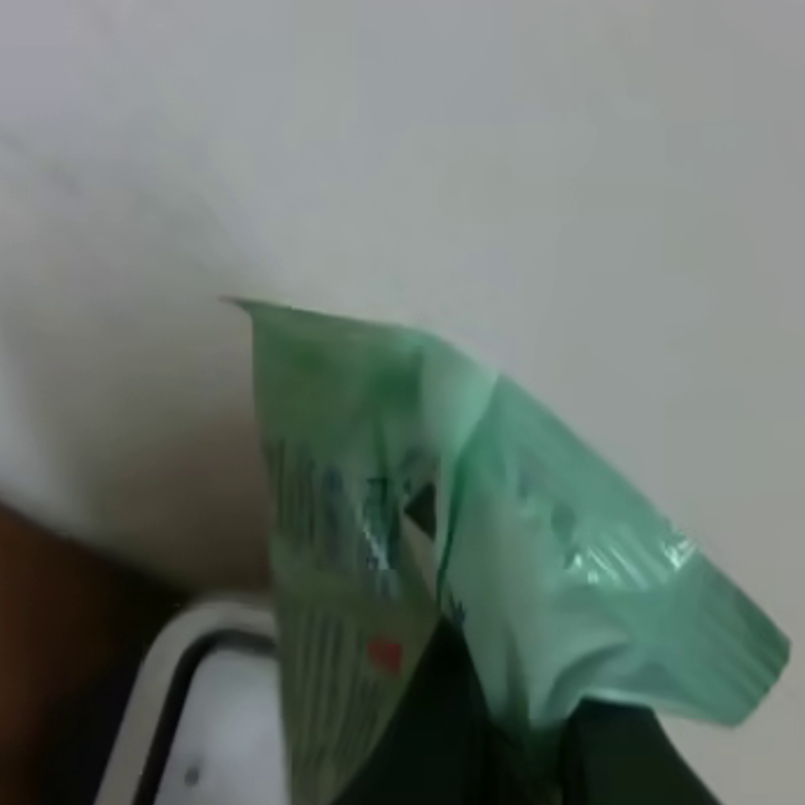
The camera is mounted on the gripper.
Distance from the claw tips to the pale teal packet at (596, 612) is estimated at 2.1 cm.
